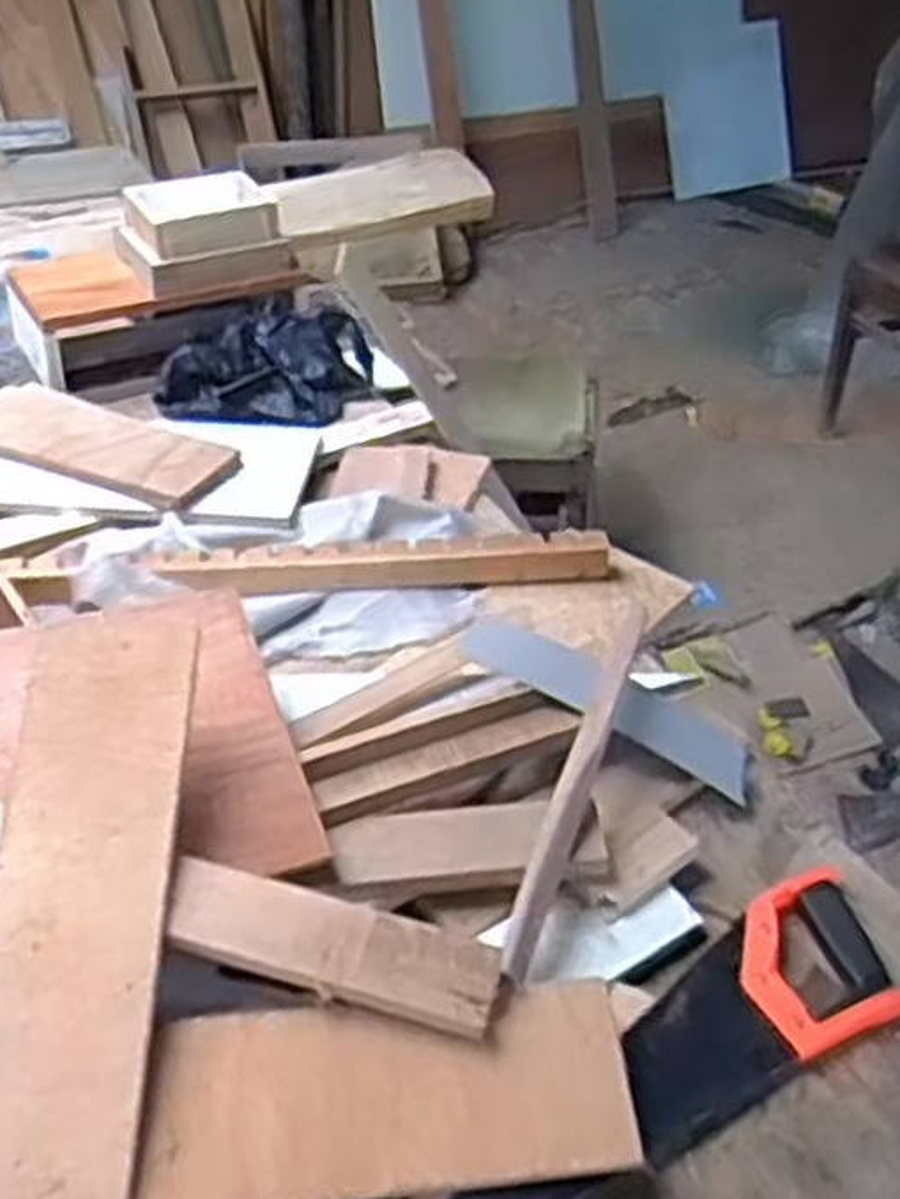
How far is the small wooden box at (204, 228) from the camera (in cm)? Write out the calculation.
Endpoints: (117, 250), (279, 219)
Physical size ≈ 21.8 cm
Apparent size = sqrt((279 - 117)^2 + (250 - 219)^2) = 165 px
Focal length ≈ 1240 px
Depth = focal length * physical size / apparent size = 1240 * 21.8 / 165 = 163.8 cm
